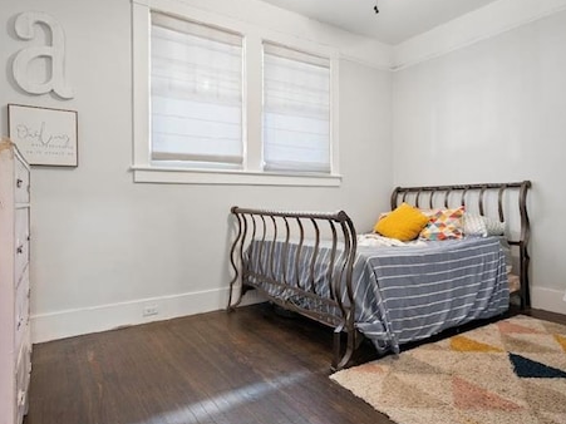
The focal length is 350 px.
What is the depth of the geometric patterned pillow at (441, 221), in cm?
289.3
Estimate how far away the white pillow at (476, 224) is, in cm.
285.2
